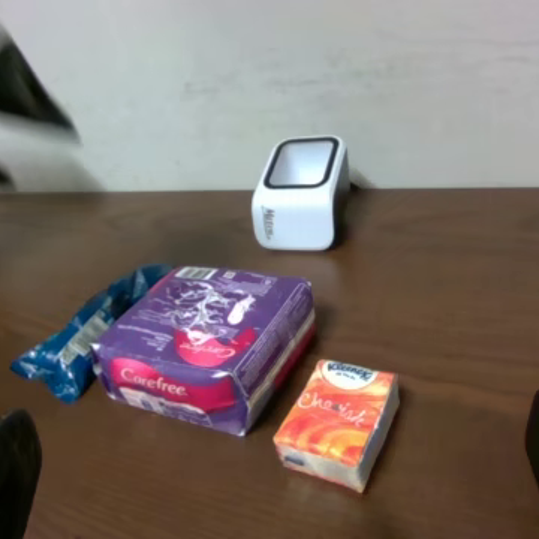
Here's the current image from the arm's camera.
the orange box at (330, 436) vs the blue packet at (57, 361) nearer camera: the orange box
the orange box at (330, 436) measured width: 0.054 meters
